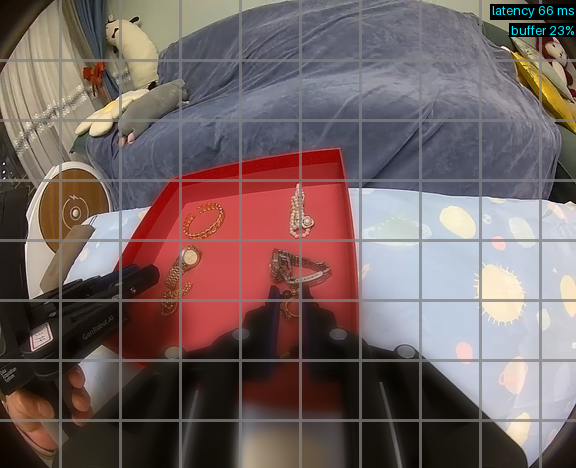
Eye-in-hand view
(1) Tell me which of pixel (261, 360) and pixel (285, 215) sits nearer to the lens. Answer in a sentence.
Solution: Pixel (261, 360) is the nearer one.
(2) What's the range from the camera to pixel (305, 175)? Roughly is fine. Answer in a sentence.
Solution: The camera is 26 centimeters from pixel (305, 175).
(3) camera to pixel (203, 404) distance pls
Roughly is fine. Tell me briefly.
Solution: 4 centimeters or so.
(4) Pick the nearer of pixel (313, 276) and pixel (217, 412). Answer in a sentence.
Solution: The closer one is pixel (217, 412).
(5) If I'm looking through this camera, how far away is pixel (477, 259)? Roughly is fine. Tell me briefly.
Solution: About 16 centimeters from the camera.
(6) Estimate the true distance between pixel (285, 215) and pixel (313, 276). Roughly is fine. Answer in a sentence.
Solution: I get 9 centimeters.
